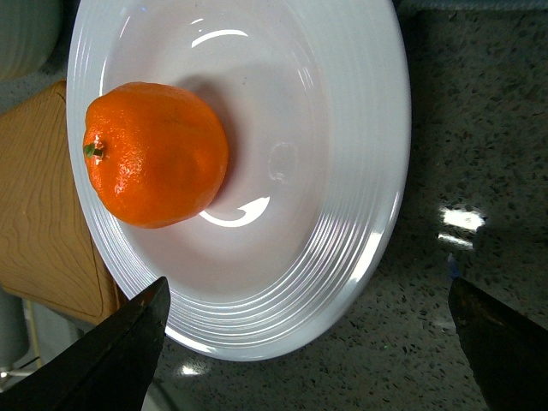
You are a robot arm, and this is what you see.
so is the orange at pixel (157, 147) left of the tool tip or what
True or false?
true
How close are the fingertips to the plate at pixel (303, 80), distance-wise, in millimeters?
94 mm
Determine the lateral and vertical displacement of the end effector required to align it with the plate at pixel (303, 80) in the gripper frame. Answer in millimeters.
5 mm right / 44 mm up
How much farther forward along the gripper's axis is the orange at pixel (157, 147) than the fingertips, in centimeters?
6.5 cm
